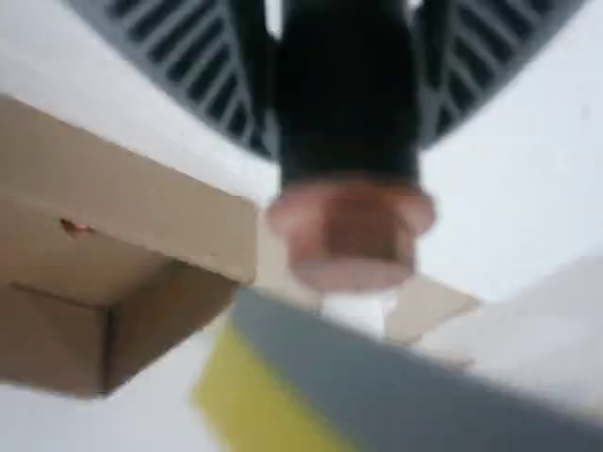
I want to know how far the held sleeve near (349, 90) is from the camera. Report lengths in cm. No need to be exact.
11 cm
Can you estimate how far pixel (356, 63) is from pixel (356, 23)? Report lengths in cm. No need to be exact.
1 cm
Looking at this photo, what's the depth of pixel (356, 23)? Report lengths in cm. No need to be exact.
11 cm
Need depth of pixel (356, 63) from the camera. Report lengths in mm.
112 mm
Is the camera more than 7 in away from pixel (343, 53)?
no
